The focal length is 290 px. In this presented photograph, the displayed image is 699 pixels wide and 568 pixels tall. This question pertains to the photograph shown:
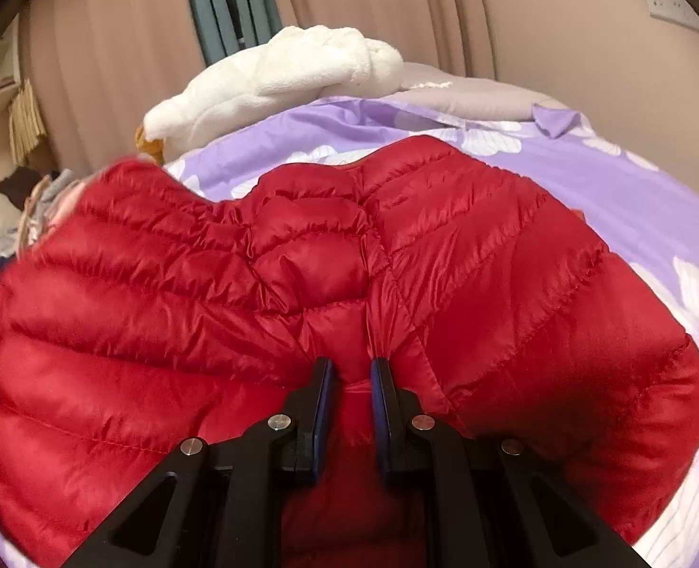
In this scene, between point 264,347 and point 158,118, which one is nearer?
point 264,347

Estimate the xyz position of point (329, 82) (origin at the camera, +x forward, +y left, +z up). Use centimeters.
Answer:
(41.6, 3.5, 34.6)

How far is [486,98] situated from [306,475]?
569 millimetres

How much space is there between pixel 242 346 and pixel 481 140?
1.293ft

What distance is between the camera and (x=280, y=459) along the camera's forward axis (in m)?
0.063

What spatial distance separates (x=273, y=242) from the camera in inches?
5.47

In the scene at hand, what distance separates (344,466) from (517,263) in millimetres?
93

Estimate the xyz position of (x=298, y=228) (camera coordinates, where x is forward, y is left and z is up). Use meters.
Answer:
(0.141, 0.025, 0.027)

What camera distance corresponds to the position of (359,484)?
69mm

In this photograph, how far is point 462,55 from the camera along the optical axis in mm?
959

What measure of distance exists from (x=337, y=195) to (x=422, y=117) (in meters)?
0.330

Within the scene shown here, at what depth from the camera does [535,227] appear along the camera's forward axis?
0.103 m

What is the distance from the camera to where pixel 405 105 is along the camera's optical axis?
1.261ft

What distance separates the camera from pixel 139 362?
98 millimetres

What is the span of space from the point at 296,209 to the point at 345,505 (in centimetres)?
13.2

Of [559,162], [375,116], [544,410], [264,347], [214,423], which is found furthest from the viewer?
[375,116]

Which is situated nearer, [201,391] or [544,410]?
[544,410]

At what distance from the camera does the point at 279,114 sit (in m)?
0.424

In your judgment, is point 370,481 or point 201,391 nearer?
point 370,481

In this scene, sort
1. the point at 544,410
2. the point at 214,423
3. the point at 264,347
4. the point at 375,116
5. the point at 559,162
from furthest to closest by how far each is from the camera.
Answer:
the point at 375,116 → the point at 559,162 → the point at 264,347 → the point at 214,423 → the point at 544,410

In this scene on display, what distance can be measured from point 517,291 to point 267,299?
0.337ft

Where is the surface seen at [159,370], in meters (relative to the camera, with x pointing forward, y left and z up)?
(0.100, 0.079, -0.035)

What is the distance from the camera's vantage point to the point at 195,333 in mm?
108
